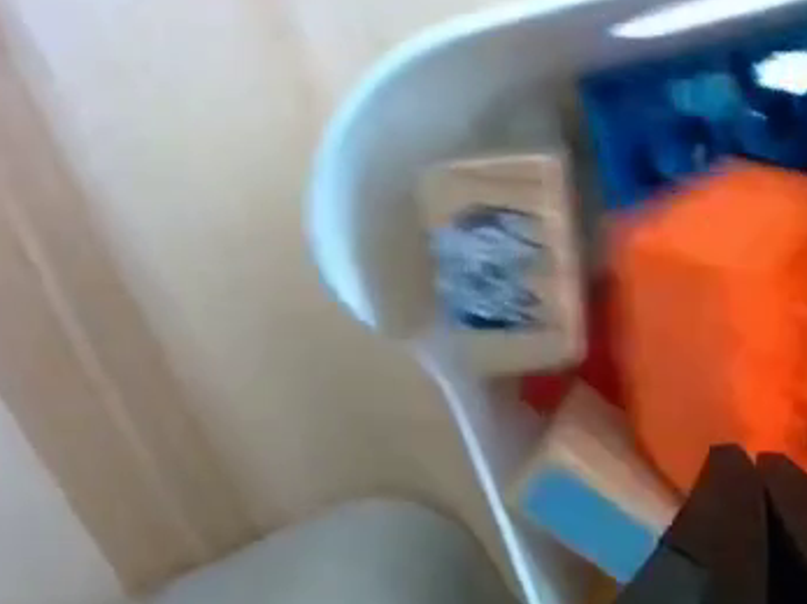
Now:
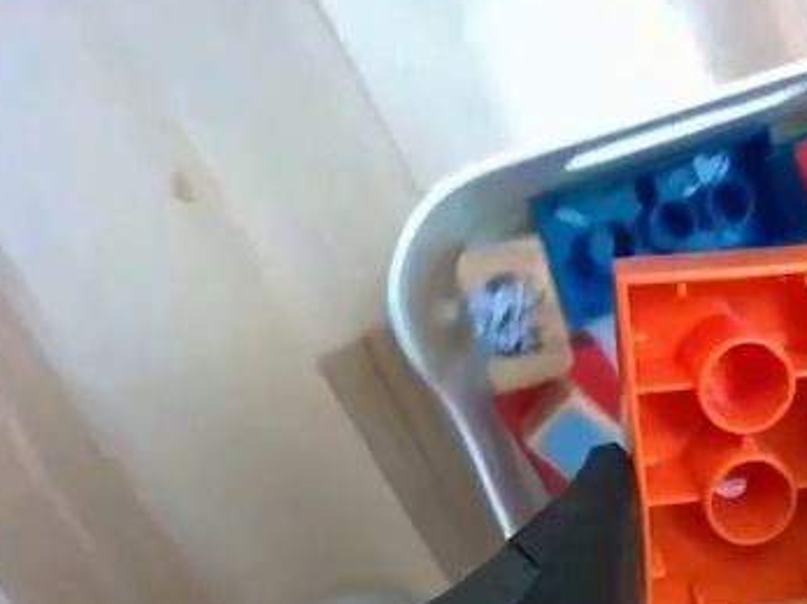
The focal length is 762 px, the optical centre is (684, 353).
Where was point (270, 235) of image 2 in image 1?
[345, 58]
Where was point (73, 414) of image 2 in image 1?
[97, 244]
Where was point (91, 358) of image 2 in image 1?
[121, 180]
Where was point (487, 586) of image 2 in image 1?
on the gripper
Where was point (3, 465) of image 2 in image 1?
[19, 289]
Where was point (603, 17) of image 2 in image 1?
out of view
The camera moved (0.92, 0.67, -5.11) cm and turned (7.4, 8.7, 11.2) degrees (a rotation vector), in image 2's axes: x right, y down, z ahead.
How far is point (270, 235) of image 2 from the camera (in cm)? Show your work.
Same point in image 1: (345, 58)
Lens distortion: small
Corrected for the turn = (345, 58) rotated by (-7.4, -8.7, -11.2) degrees = (166, 231)
Disparity in x = 166 - 270 = -104 px
Pixels from centre = 166 - 684 = -518 px
Depth = (focal length * move right - pixels from centre * move ahead) / disparity = (762 * 0.92 - (-518) * (-5.11)) / (-104) = (701.04 - 2646.98) / (-104) = -1945.94 / (-104) = 18.7 cm
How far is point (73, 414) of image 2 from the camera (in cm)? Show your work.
Same point in image 1: (97, 244)
Lens distortion: too large to triangulate
Estimated depth: about 18.2 cm
